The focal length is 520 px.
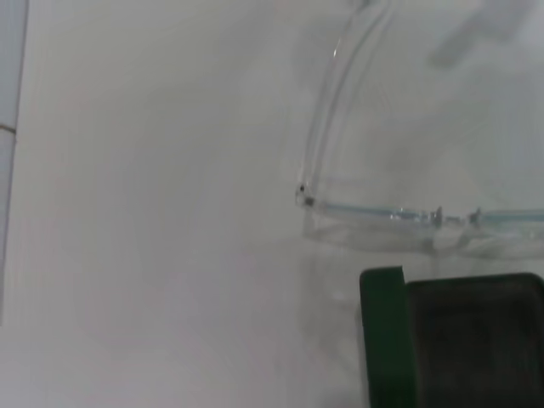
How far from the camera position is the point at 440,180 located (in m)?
0.268

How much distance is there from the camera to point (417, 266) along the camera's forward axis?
0.865ft

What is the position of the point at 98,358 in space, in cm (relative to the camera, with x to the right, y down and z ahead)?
(-11.0, 9.9, 34.1)

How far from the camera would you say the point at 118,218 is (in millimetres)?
359

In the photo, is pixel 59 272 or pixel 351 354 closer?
pixel 351 354

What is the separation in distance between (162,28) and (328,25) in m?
0.130

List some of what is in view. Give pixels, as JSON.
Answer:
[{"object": "green glasses case", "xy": [451, 339]}, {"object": "clear glasses", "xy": [382, 212]}]

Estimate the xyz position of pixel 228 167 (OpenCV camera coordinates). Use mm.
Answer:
(-24, -24, 328)

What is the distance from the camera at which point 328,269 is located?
0.285 metres

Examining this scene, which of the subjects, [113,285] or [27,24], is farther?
[27,24]

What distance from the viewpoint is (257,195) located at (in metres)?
0.314

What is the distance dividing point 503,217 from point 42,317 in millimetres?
305

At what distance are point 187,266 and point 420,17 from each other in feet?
0.657

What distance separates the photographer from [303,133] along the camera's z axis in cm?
30.9

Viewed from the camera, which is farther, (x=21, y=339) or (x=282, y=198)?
(x=21, y=339)

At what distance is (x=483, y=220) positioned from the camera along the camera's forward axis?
10.02 inches

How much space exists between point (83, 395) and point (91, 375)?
0.014 metres

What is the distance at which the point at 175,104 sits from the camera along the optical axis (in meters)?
0.358
